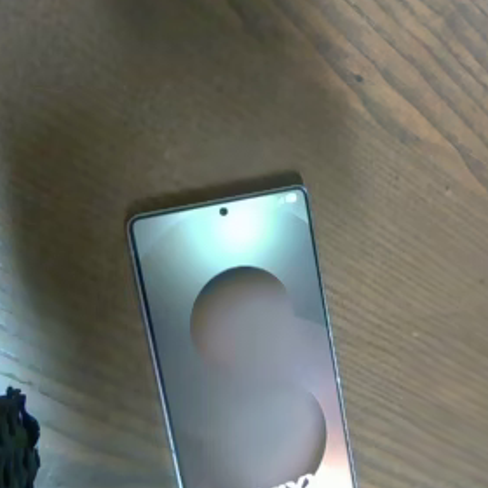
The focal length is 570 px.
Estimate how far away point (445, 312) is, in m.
0.30
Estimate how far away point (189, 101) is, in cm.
23.4
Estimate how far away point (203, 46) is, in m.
0.24
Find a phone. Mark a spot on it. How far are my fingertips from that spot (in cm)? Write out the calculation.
Where the fingertips would meet: pixel (289, 433), depth ≈ 9.5 cm
Phone: pixel (223, 251), depth ≈ 23.1 cm
Forward = object depth - fingertip depth = 23.1 - 9.5 = 13.6 cm
Right of the fingertips ≈ -2.8 cm
Down from the fingertips ≈ -2.6 cm
Distance = sqrt(forward^2 + right^2 + down^2) = sqrt(13.6^2 + (-2.8)^2 + (-2.6)^2) = 14.1 cm
